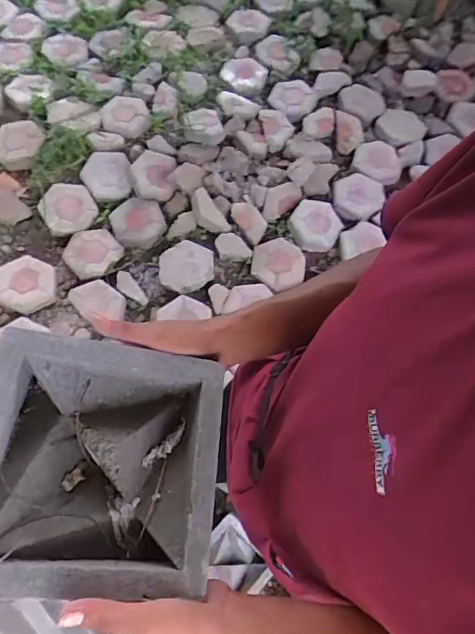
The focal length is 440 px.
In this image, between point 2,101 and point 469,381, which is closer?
point 469,381

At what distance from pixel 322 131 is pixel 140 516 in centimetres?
203.0

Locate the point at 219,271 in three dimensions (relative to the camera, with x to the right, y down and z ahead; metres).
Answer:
(-0.071, -0.178, 1.747)

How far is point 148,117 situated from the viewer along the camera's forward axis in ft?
6.344

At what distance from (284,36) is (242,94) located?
0.682 metres

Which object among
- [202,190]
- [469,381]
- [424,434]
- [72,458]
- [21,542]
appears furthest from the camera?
[202,190]

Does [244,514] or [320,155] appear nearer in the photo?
[244,514]

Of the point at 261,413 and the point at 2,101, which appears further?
the point at 2,101

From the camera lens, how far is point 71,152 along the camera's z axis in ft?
5.861

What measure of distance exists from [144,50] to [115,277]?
119.0 centimetres

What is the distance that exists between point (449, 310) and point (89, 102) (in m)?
2.025

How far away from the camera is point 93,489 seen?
399 millimetres

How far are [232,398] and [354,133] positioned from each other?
6.152 ft

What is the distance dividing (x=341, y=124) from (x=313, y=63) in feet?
1.683

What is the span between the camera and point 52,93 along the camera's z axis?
1838 millimetres

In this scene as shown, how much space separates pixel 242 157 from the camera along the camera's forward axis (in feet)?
6.382

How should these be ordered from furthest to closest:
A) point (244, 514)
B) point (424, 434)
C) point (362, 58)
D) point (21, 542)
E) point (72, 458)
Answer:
point (362, 58) → point (244, 514) → point (72, 458) → point (21, 542) → point (424, 434)

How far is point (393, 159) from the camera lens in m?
2.051

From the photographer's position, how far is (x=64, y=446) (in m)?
0.399

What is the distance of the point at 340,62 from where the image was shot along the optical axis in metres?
2.444

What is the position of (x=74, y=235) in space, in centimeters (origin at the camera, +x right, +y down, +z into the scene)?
(-63.5, -31.6, 172.3)

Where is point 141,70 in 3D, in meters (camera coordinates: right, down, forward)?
(-0.446, -1.148, 2.068)

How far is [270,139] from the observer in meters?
2.010
